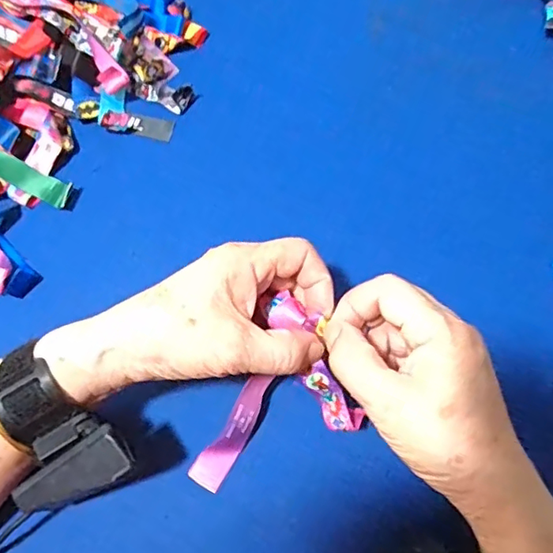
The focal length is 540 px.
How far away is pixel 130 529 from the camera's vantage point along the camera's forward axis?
334 mm

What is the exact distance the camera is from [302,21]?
1.660 feet

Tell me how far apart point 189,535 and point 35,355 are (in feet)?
0.485

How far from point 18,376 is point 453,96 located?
41.8 centimetres

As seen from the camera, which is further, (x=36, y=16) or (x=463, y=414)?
(x=36, y=16)

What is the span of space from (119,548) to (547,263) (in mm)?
363

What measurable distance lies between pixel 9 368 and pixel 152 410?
99 mm

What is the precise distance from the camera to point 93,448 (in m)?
0.292

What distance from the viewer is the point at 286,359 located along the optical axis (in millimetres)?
295

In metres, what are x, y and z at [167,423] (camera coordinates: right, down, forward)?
(-0.072, 0.098, 0.359)

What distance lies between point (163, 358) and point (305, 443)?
0.123 meters

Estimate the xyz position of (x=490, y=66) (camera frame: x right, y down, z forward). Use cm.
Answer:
(19.5, -19.1, 49.1)

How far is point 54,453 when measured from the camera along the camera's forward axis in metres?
0.296

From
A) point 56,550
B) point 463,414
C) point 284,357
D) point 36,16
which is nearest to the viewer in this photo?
point 463,414

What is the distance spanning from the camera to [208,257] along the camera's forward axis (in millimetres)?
304

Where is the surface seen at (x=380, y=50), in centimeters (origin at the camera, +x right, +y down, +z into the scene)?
(9.6, -21.0, 49.9)

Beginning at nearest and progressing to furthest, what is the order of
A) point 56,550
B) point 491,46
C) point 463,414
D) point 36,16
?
point 463,414 → point 56,550 → point 36,16 → point 491,46

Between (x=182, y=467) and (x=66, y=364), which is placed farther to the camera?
(x=182, y=467)

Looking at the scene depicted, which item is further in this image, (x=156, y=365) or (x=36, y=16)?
(x=36, y=16)

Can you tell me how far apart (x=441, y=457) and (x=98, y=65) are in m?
0.385

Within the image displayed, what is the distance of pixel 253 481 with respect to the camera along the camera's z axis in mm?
349

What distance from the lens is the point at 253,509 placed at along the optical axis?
0.342 meters

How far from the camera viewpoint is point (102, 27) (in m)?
0.457
